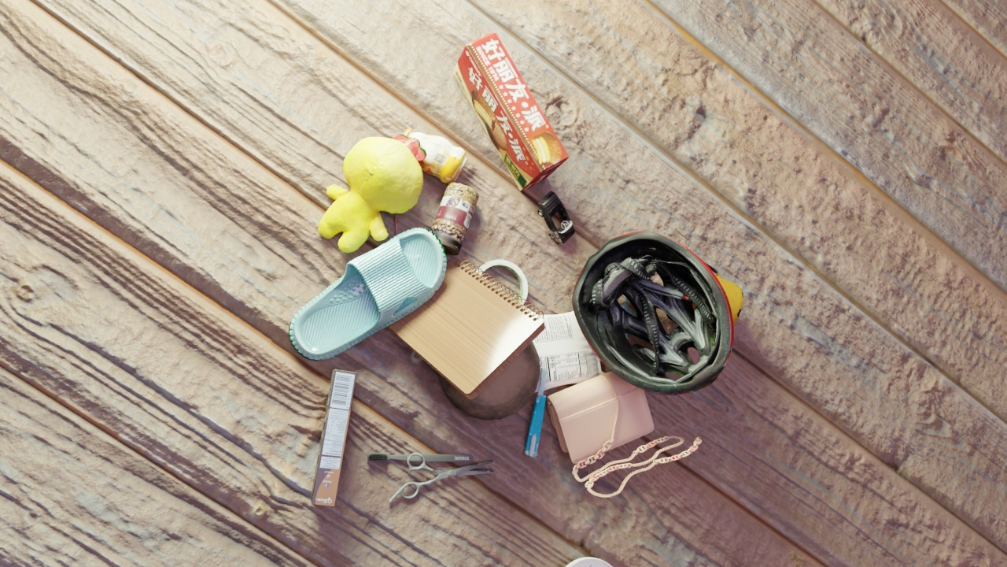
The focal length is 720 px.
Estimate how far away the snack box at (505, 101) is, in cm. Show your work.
Edge pixels: (467, 44), (545, 178)
Physical size ≈ 25.4 cm
Apparent size = √((545 − 467)² + (178 − 44)²) = 155 px
Distance from the camera = focal length × physical size ÷ apparent size = 720 × 25.4 ÷ 155 = 118.0 cm
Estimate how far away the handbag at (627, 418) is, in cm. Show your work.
Edge pixels: (593, 495), (698, 436)
Physical size ≈ 18.8 cm
Apparent size = √((698 − 593)² + (495 − 436)²) = 120 px
Distance from the camera = focal length × physical size ÷ apparent size = 720 × 18.8 ÷ 120 = 112.8 cm
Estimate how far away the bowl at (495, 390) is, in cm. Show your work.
Edge pixels: (444, 393), (538, 359)
Physical size ≈ 15.7 cm
Apparent size = √((538 − 444)² + (393 − 359)²) = 100 px
Distance from the camera = focal length × physical size ÷ apparent size = 720 × 15.7 ÷ 100 = 113.0 cm
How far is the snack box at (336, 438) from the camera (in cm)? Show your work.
Edge pixels: (345, 370), (322, 506)
Physical size ≈ 20.0 cm
Apparent size = √((345 − 322)² + (506 − 370)²) = 138 px
Distance from the camera = focal length × physical size ÷ apparent size = 720 × 20.0 ÷ 138 = 104.3 cm
